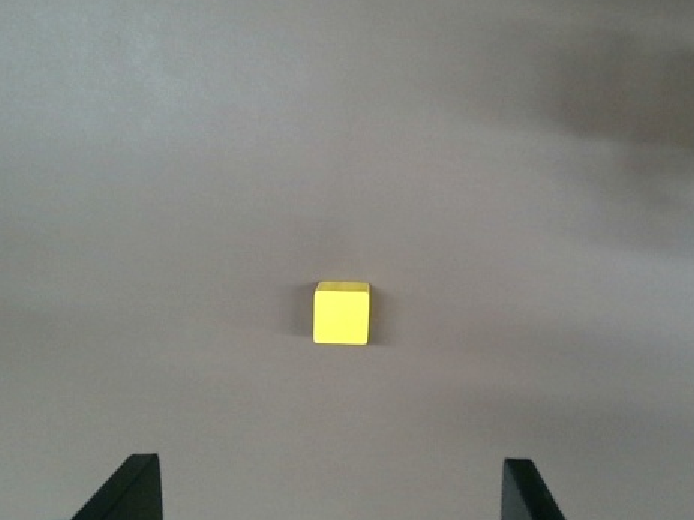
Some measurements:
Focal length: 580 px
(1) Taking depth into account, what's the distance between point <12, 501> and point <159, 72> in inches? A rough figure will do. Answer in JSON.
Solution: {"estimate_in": 18}
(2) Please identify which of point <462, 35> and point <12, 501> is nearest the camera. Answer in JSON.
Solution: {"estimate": "point <462, 35>"}
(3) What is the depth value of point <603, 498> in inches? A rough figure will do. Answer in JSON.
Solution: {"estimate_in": 23}
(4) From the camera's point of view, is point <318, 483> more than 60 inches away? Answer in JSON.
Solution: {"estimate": false}
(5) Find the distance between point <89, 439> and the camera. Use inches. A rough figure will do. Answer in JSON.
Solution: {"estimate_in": 24}
